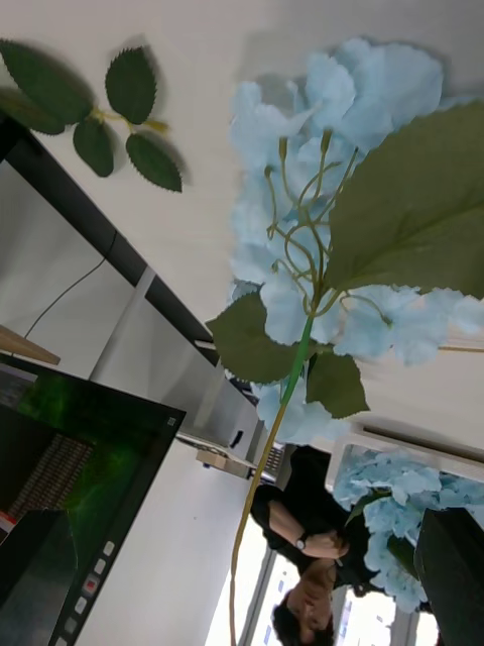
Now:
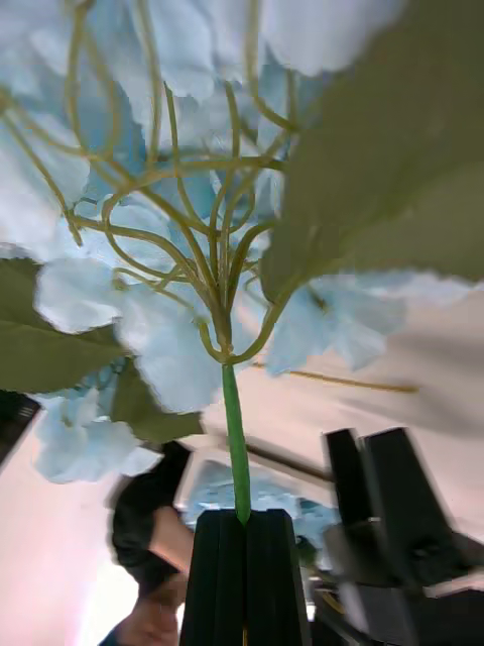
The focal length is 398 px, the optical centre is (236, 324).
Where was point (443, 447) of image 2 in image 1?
out of view
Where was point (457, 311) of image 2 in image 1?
out of view
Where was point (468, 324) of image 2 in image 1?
out of view
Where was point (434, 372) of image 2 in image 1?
out of view
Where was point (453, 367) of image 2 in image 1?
out of view
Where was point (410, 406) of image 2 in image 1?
out of view
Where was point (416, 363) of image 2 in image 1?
out of view
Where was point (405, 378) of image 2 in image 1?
out of view
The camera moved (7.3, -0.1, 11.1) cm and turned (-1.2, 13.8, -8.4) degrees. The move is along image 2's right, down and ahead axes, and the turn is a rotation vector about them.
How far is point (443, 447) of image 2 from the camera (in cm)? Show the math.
Same point in image 1: out of view, so can't triangulate
Depth ≈ 26.5 cm
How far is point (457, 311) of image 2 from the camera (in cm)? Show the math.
Same point in image 1: out of view, so can't triangulate
Depth ≈ 14.4 cm
